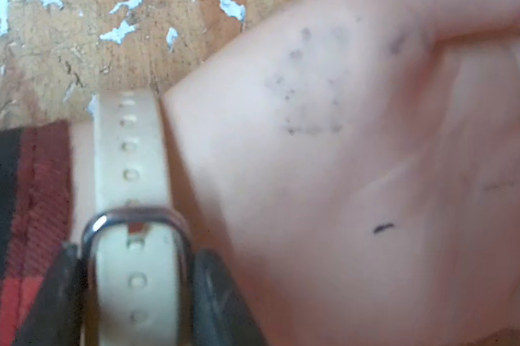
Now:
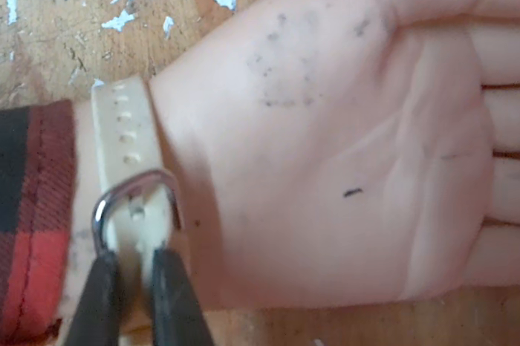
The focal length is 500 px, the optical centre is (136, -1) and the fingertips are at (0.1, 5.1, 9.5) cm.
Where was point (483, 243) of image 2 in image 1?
out of view
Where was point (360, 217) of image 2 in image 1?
[392, 256]
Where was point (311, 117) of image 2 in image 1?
[339, 145]
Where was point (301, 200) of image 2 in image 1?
[326, 239]
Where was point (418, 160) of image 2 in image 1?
[456, 191]
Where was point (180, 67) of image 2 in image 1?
[189, 86]
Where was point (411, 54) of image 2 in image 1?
[448, 72]
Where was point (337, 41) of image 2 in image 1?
[370, 59]
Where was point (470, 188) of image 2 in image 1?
[513, 222]
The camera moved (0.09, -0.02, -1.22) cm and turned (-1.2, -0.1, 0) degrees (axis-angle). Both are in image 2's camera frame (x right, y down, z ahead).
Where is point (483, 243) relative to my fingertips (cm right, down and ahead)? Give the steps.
Match in image 1: out of view, so can't triangulate
Depth by eye ≈ 13.7 cm
Right of the camera ≈ 9.6 cm
Down from the camera ≈ 6.3 cm
From the fingertips = (right, down, depth) − fingertips = (9.6, 6.3, 13.7) − (0.1, 5.1, 9.5) = (9.5, 1.2, 4.2) cm
If I closed now, would that point be between the fingertips? no
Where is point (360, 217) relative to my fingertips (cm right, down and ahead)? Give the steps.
Match in image 1: (392, 256)
Lens distortion: small
Corrected for the turn = (392, 256) rotated by (1.2, 0.1, 0) degrees = (390, 243)
Parallax in x = 390 − 360 = 30 px
Pixels from centre = 390 − 136 = 254 px
Depth = (focal length × move right − pixels from centre × move ahead) ÷ parallax = (500 × 0.09 − 254 × (-1.22)) ÷ 30 = (45 − (-309.88)) ÷ 30 = 354.88 ÷ 30 = 11.8 cm
Right of the camera ≈ 5.3 cm
Down from the camera ≈ 4.8 cm
From the fingertips = (right, down, depth) − fingertips = (5.3, 4.8, 11.8) − (0.1, 5.1, 9.5) = (5.2, -0.3, 2.3) cm
If I closed now, would that point be between the fingertips? no
